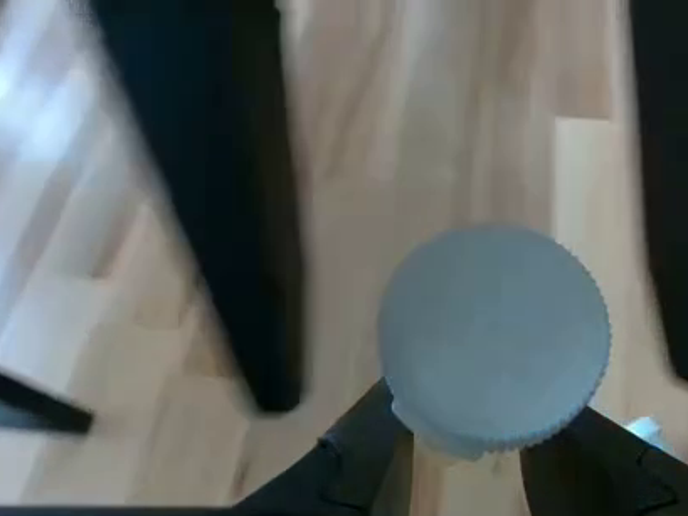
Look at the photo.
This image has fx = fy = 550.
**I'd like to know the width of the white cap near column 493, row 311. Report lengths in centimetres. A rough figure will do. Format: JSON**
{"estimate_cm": 3}

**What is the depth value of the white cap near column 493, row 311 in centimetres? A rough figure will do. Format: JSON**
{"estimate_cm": 7}

